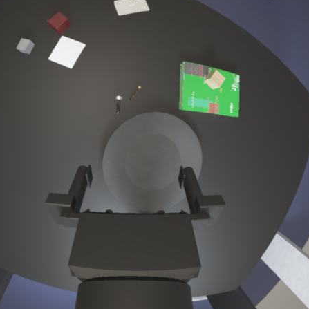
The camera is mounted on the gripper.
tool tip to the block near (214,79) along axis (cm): 27.8
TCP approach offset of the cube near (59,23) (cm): 29.5
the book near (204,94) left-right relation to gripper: right
